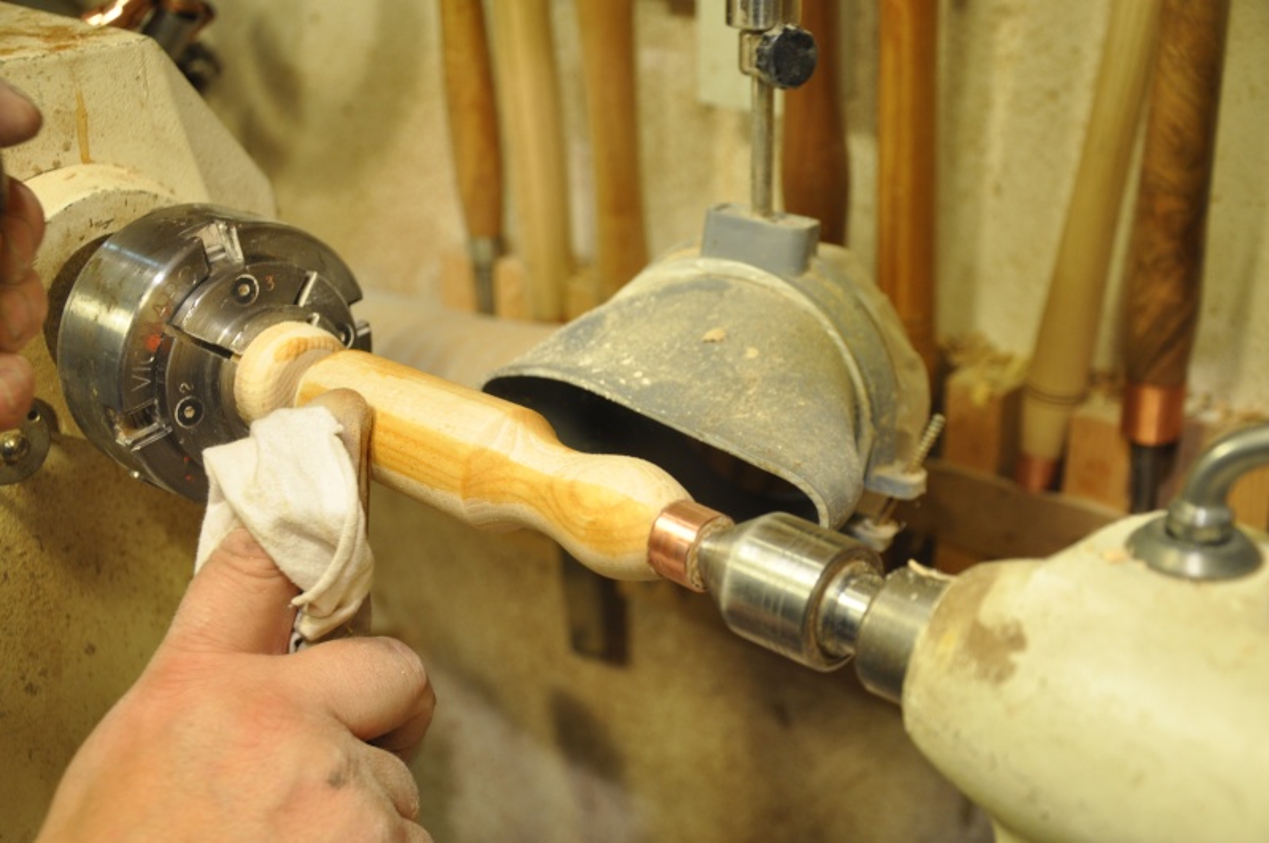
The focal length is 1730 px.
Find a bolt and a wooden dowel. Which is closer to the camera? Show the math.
Bolt: pixel (915, 461), depth ≈ 57.9 cm
Wooden dowel: pixel (469, 450), depth ≈ 50.0 cm
Compare the depths: 50.0 < 57.9
Closer to the camera: wooden dowel
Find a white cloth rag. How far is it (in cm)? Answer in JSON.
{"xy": [294, 511], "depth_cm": 48.8}
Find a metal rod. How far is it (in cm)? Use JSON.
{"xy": [763, 146], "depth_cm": 56.5}
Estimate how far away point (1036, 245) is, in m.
0.701
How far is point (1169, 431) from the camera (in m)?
0.661
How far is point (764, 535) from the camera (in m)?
0.445
